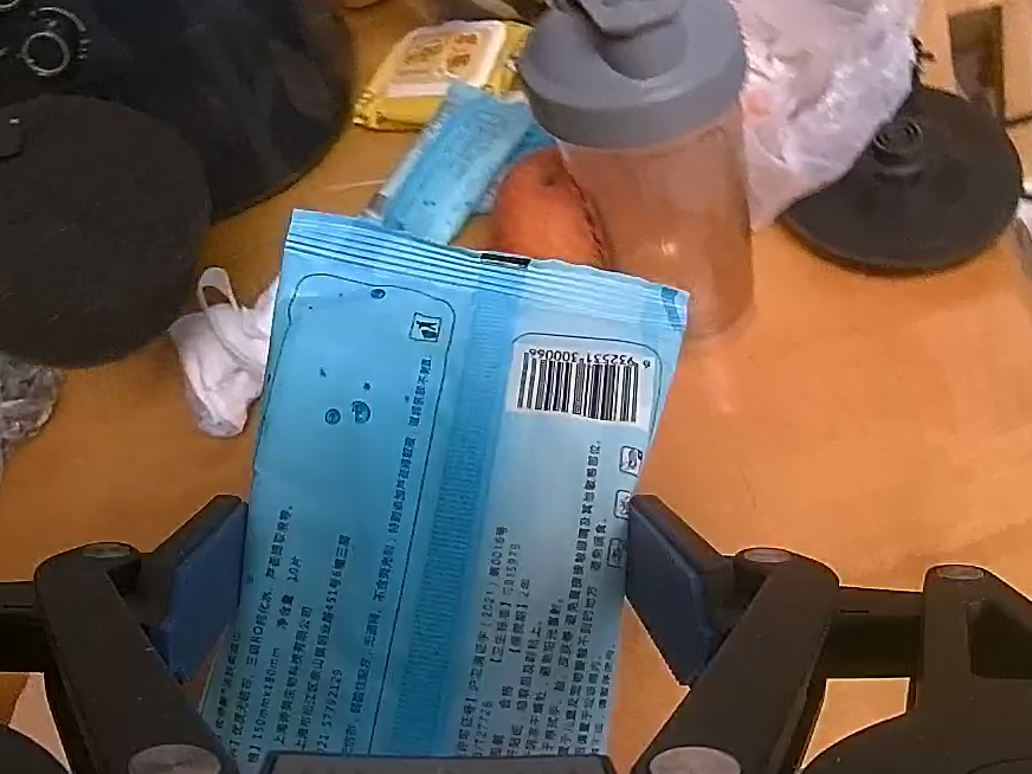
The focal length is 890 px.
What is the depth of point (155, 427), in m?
0.514
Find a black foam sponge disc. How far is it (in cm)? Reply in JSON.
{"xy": [71, 232], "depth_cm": 33.9}
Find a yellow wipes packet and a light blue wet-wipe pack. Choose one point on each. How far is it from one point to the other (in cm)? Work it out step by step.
Yellow wipes packet: pixel (438, 72), depth: about 58.4 cm
Light blue wet-wipe pack: pixel (450, 463), depth: about 14.4 cm
Gap across the image: about 17.9 cm
Depth gap = 58.4 - 14.4 = 44.0 cm
Straight-line distance = sqrt(gap across the image^2 + depth gap^2) = sqrt(17.9^2 + 44.0^2) = 47.5 cm
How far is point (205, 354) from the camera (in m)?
0.475
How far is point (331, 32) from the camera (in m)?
0.650
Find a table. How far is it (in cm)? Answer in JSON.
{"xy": [864, 427], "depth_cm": 36.4}
